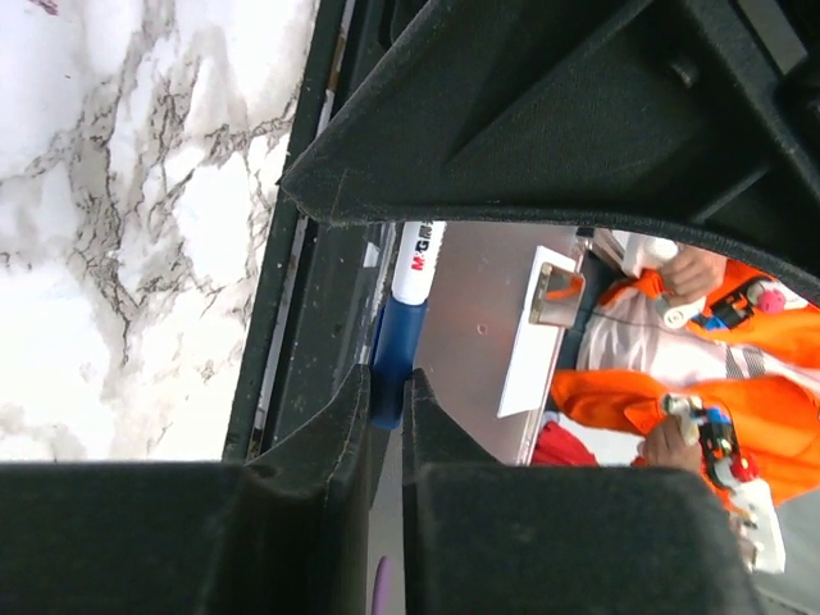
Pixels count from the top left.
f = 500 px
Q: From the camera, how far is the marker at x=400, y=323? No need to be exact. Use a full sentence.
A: By my estimate, the marker at x=400, y=323 is 13 cm from the camera.
